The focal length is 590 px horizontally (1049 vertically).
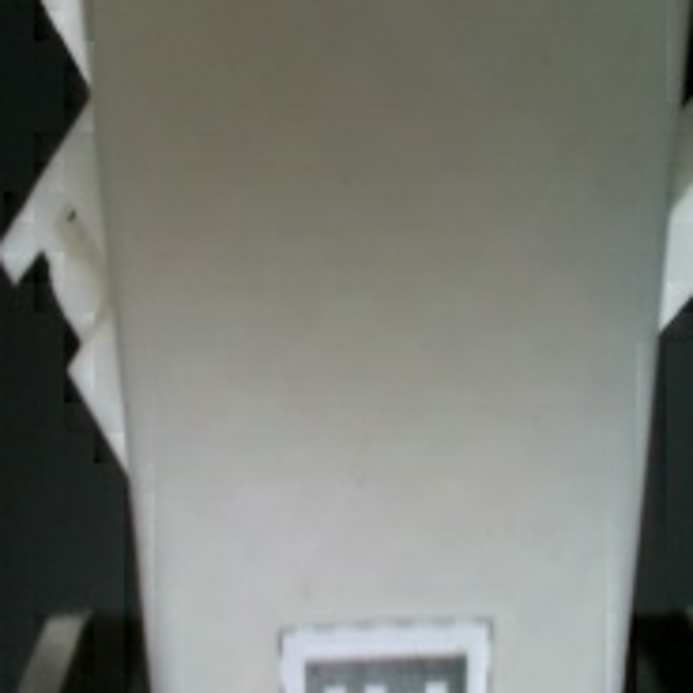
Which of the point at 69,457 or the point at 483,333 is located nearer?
the point at 483,333

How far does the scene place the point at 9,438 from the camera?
242 mm

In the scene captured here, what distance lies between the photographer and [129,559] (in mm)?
257

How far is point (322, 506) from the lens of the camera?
64 millimetres

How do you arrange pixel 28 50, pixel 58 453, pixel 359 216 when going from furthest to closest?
1. pixel 58 453
2. pixel 28 50
3. pixel 359 216

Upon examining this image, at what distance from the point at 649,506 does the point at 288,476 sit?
23.9 cm

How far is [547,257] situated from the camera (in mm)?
59

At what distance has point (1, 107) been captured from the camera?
0.214m

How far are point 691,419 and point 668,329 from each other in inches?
1.05

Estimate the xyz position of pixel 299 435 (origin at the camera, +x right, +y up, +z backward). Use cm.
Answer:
(-0.5, -0.5, -6.2)

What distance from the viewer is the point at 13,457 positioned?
244mm

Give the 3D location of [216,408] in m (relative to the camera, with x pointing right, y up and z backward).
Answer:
(-0.013, -0.004, -0.061)

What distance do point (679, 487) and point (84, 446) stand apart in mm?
249

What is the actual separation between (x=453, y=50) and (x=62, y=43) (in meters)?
0.195

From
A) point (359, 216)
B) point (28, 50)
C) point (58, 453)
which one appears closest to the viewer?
point (359, 216)

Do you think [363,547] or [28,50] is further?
[28,50]

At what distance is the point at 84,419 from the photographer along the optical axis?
0.790 ft

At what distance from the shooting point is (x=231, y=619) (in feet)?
0.217

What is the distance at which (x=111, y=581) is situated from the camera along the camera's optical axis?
25.8 cm

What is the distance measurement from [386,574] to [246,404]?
1.8 cm

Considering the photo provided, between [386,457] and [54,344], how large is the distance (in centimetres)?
20.9

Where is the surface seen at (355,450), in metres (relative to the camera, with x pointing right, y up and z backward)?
(0.001, -0.006, -0.062)

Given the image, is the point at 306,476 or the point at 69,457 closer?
the point at 306,476
